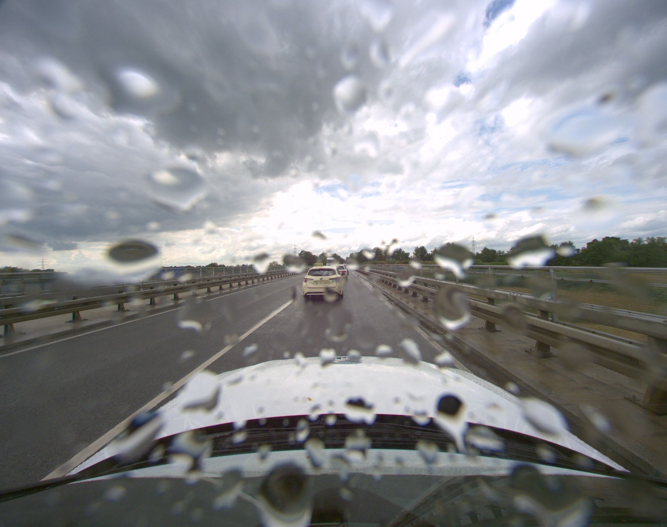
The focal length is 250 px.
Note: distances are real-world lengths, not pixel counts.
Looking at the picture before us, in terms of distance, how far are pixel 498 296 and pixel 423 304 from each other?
3788mm

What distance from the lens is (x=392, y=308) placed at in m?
8.35

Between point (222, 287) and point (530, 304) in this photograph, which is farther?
point (222, 287)

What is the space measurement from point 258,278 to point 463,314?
56.0 feet

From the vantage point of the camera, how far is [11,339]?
5.33 metres

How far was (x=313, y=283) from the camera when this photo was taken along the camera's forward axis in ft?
33.2

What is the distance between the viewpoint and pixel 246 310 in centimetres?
829

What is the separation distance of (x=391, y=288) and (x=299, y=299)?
546 centimetres

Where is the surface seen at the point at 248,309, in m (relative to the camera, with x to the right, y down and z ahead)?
(-3.07, 1.61, 8.58)

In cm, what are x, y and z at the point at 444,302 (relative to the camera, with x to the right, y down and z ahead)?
(279, 105, 657)

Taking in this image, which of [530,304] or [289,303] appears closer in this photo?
[530,304]

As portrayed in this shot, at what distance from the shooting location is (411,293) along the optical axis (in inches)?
439

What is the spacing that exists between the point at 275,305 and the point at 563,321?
43620mm

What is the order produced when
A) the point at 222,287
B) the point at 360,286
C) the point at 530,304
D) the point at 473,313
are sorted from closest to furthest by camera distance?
the point at 530,304 → the point at 473,313 → the point at 222,287 → the point at 360,286

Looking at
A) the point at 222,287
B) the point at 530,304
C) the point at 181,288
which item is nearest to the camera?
the point at 530,304

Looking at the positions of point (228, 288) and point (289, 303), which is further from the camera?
point (228, 288)

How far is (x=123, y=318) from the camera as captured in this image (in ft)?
24.0

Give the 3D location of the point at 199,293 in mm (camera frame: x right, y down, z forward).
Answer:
(-7134, 1620, 12867)

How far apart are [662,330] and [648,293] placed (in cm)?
6784

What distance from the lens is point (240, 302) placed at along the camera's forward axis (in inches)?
398

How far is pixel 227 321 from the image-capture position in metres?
6.67

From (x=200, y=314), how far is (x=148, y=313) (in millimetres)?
1905

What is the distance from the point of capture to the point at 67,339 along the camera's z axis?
17.4 feet
